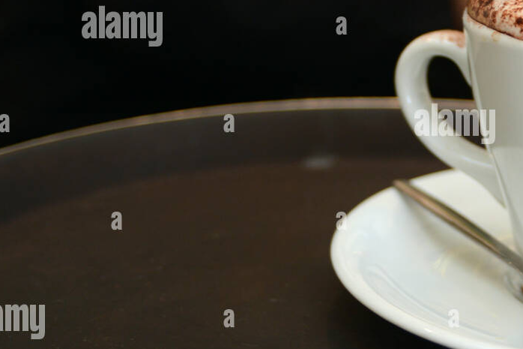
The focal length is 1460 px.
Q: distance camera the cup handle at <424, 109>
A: Depth: 43.1 cm.
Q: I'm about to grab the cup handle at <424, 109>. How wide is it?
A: About 2.2 cm.
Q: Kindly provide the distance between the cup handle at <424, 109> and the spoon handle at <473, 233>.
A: I get 4.1 cm.
